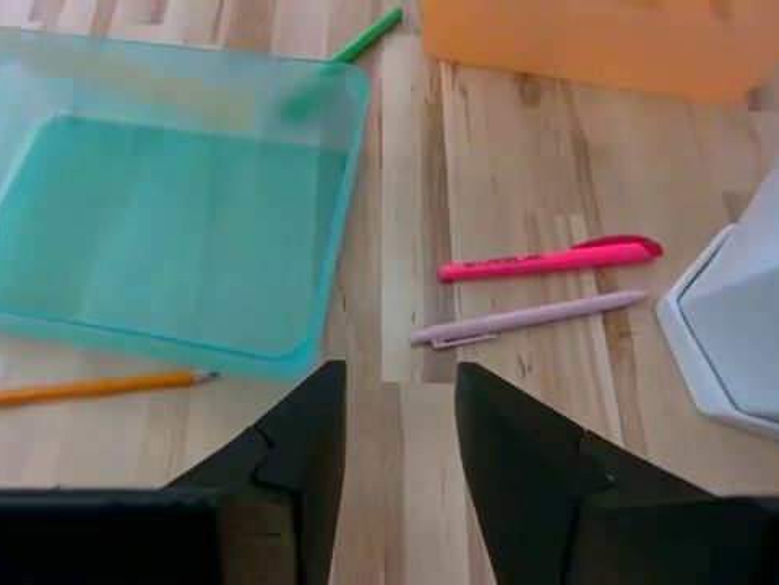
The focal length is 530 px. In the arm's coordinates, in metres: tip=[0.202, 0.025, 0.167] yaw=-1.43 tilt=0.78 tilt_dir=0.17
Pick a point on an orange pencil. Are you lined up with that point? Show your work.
Orange pencil: pixel (31, 395)
Spot straight below the gripper: (394, 481)
Offset right in the picture ≈ -0.207 m
Offset up in the picture ≈ 0.046 m
Picture right, in the arm's axes = (cos(yaw), sin(yaw)) = (cos(-1.43), sin(-1.43)) = (0.140, -0.990)
Picture up, in the arm's axes = (-sin(yaw), cos(yaw)) = (0.990, 0.140)
Move = offset right × picture right + offset up × picture up = -0.207 × (0.140, -0.990) + 0.046 × (0.990, 0.140) = (0.017, 0.211) m
Target = tip + move = (0.202, 0.025) + (0.017, 0.211) = (0.219, 0.236) m
Length of the move = √(0.017² + 0.211²) = 0.212 m
Lined up (within 0.02 m)? 0.212 ≥ 0.02, so no
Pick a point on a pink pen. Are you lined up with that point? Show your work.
Pink pen: pixel (612, 251)
Spot straight below the gripper: (394, 481)
Offset right in the picture ≈ 0.137 m
Offset up in the picture ≈ 0.131 m
Picture right, in the arm's axes = (cos(yaw), sin(yaw)) = (cos(-1.43), sin(-1.43)) = (0.140, -0.990)
Picture up, in the arm's axes = (-sin(yaw), cos(yaw)) = (0.990, 0.140)
Move = offset right × picture right + offset up × picture up = 0.137 × (0.140, -0.990) + 0.131 × (0.990, 0.140) = (0.149, -0.117) m
Target = tip + move = (0.202, 0.025) + (0.149, -0.117) = (0.351, -0.092) m
Length of the move = √(0.149² + (-0.117)²) = 0.189 m
Lined up (within 0.02 m)? 0.189 ≥ 0.02, so no
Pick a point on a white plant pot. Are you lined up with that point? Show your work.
White plant pot: pixel (768, 311)
Spot straight below the gripper: (394, 481)
Offset right in the picture ≈ 0.157 m
Offset up in the picture ≈ 0.058 m
Picture right, in the arm's axes = (cos(yaw), sin(yaw)) = (cos(-1.43), sin(-1.43)) = (0.140, -0.990)
Picture up, in the arm's axes = (-sin(yaw), cos(yaw)) = (0.990, 0.140)
Move = offset right × picture right + offset up × picture up = 0.157 × (0.140, -0.990) + 0.058 × (0.990, 0.140) = (0.079, -0.147) m
Target = tip + move = (0.202, 0.025) + (0.079, -0.147) = (0.281, -0.122) m
Length of the move = √(0.079² + (-0.147)²) = 0.167 m
Lined up (within 0.02 m)? 0.167 ≥ 0.02, so no
